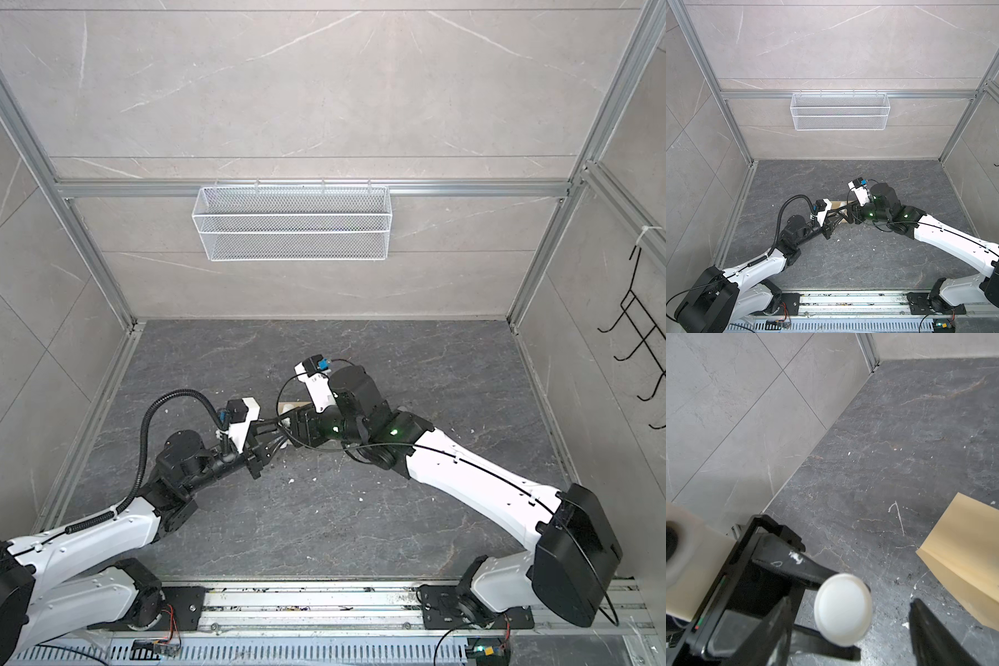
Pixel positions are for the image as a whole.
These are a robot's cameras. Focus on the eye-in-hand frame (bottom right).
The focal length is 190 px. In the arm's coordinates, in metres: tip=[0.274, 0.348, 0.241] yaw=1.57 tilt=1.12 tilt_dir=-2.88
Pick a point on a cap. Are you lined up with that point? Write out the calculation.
Cap: pixel (843, 609)
Spot straight below the gripper: (849, 606)
Offset right in the image ≈ 0.010 m, ignoring height (the point only appears left of the landing spot because of the viewpoint)
Offset up in the image ≈ -0.003 m
Image right, in the arm's axes = (cos(yaw), sin(yaw)) = (cos(1.57), sin(1.57)) = (0.001, 1.000)
Image up, in the arm's axes = (-sin(yaw), cos(yaw)) = (-1.000, 0.001)
Move = offset right × image right + offset up × image up = 0.010 × (0.001, 1.000) + (-0.003) × (-1.000, 0.001) = (0.003, 0.010) m
Target = tip + move = (0.274, 0.348) + (0.003, 0.010) = (0.277, 0.358) m
Length of the move = √(0.003² + 0.010²) = 0.010 m
Lined up (within 0.02 m)? 0.010 < 0.02, so yes
